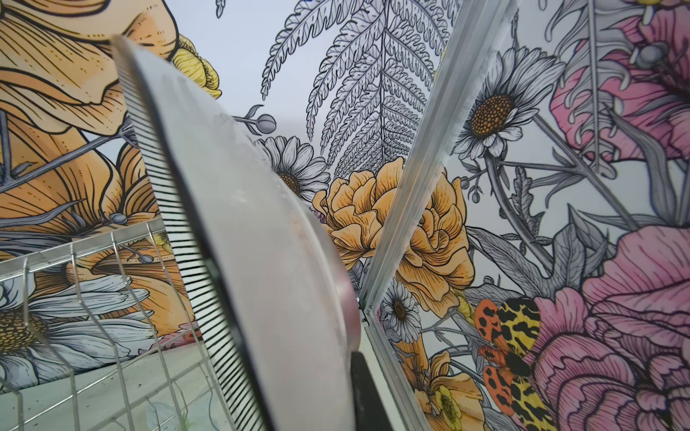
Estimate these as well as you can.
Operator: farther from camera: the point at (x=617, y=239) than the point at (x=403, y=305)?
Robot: Nope.
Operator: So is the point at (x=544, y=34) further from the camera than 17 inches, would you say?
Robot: Nope.
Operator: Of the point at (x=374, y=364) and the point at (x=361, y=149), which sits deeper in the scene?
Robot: The point at (x=374, y=364).
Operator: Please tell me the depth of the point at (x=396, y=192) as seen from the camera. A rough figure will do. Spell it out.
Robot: Sixteen inches.
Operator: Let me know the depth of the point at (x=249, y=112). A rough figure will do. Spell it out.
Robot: Ten inches.
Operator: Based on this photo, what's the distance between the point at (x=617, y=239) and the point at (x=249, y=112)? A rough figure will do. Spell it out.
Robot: Fourteen inches.
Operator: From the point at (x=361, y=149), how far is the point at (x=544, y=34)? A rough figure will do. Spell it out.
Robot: Eight inches.
